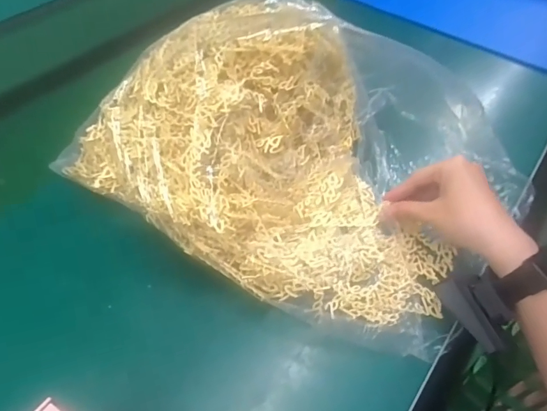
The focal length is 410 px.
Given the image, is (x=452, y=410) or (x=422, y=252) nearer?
(x=422, y=252)

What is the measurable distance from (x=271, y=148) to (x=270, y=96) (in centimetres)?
5.1

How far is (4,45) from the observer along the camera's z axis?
32.02 inches

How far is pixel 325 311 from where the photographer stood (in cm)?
36.4

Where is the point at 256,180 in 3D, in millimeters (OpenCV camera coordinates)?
(-15, -23, 401)

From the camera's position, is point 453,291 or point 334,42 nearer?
point 453,291

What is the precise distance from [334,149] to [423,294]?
0.183 meters

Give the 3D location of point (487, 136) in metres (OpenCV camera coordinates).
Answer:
(0.223, -0.070, 0.428)

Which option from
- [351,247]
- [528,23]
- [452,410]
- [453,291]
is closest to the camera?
[453,291]

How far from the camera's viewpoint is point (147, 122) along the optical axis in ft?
1.257

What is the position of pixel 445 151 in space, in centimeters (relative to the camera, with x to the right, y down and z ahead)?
(18.7, -5.7, 44.6)

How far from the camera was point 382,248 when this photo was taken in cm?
41.0

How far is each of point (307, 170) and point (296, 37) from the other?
0.446 feet

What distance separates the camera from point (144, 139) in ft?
1.240

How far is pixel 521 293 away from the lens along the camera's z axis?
30.9 cm

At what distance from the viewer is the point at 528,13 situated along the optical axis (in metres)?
0.788

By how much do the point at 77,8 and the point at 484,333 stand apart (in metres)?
0.929

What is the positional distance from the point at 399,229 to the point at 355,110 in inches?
5.84

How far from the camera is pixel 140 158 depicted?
38.0cm

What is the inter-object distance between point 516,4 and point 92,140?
81.6cm

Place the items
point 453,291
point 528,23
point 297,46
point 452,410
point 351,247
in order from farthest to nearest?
point 528,23
point 452,410
point 297,46
point 351,247
point 453,291

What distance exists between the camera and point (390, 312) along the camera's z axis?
36.7cm

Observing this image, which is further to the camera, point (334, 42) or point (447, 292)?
point (334, 42)
